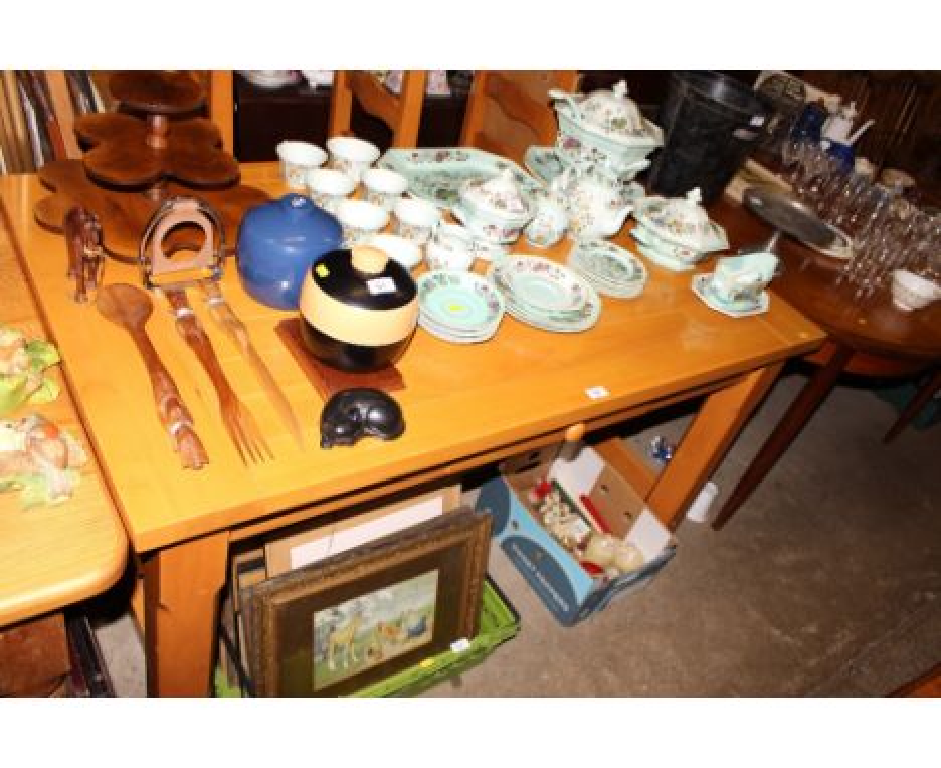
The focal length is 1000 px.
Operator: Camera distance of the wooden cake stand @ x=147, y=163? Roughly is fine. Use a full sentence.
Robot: Measured from the camera, the wooden cake stand @ x=147, y=163 is 1.6m away.
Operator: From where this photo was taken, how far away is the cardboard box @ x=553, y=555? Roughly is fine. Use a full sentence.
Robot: From the lens, the cardboard box @ x=553, y=555 is about 2.1m away.
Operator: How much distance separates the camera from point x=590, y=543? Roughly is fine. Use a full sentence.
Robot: Point x=590, y=543 lies at roughly 2.3m from the camera.
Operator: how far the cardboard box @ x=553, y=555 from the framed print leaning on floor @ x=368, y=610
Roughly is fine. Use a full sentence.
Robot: As the crow flies, the cardboard box @ x=553, y=555 to the framed print leaning on floor @ x=368, y=610 is 0.5m.
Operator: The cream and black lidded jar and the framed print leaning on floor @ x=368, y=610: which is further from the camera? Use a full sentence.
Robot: Of the cream and black lidded jar and the framed print leaning on floor @ x=368, y=610, the camera is farther from the framed print leaning on floor.
